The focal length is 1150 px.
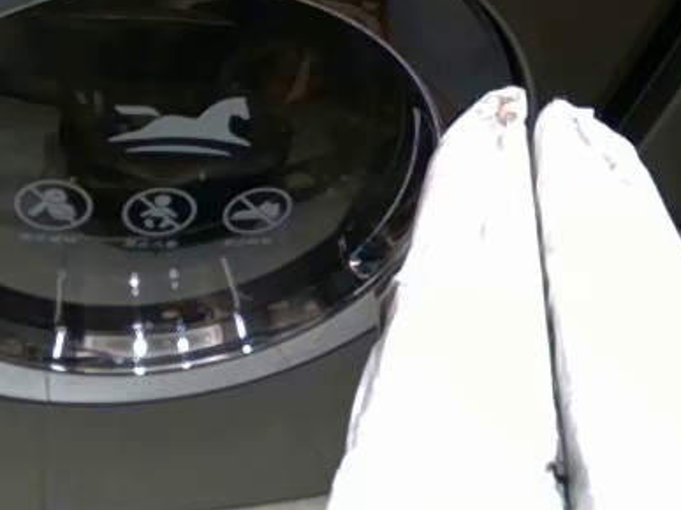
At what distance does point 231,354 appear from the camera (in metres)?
1.007

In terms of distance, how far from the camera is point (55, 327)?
94.4 cm

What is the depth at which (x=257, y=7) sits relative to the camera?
2.329 ft

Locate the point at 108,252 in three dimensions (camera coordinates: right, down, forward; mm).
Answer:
(-174, -3, 884)

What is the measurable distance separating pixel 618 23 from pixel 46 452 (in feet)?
2.165

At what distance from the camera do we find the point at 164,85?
75.7 centimetres

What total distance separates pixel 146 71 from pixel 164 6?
59 mm

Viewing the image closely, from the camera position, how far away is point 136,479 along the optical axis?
1.179m

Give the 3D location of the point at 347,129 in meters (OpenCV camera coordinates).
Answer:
(0.005, -0.091, 0.830)

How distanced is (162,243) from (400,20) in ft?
0.889

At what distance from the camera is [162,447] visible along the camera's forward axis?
3.744 feet

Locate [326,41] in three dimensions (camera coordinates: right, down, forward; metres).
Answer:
(-0.009, -0.140, 0.750)

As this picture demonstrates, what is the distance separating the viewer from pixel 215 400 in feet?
3.548

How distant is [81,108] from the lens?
0.762 meters

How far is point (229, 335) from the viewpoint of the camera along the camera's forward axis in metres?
0.996
